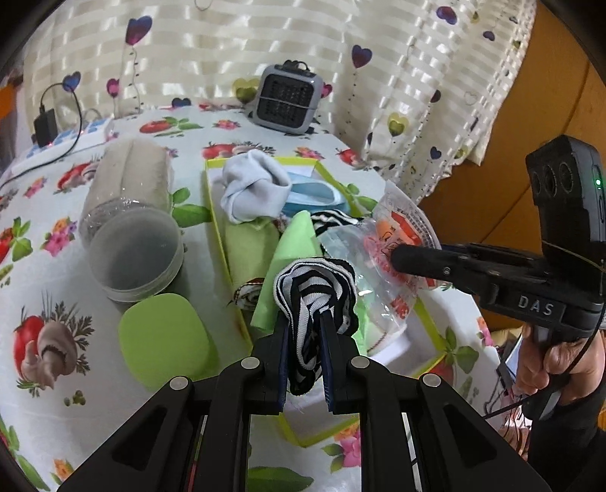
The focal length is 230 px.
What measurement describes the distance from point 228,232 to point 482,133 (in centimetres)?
96.4

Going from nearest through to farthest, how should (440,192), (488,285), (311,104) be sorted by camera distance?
(488,285) < (311,104) < (440,192)

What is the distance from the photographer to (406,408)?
0.06 m

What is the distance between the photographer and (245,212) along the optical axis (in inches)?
6.38

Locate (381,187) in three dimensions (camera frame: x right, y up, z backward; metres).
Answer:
(0.136, 0.120, -0.371)

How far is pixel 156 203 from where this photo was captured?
0.504ft

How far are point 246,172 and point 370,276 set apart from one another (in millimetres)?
115

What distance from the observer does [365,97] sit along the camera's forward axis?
460mm

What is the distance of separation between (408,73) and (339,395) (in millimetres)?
691

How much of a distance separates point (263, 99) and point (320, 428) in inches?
19.01

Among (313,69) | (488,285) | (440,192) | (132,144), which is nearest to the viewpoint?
(488,285)

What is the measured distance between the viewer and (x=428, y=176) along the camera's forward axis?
0.77 m

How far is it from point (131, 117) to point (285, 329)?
0.54 meters

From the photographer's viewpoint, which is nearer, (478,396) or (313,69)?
(478,396)

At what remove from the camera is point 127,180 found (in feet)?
0.47

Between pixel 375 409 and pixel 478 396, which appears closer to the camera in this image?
pixel 375 409

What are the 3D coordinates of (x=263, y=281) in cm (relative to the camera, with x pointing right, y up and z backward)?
(-2.3, -1.4, -13.5)

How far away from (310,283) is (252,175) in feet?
0.31

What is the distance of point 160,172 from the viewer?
0.18 m

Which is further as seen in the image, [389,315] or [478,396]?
[478,396]

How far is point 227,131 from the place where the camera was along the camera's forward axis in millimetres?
364

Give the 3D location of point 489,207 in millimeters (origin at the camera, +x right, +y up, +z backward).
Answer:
(730, 194, -676)

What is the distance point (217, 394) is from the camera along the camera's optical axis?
0.198 feet
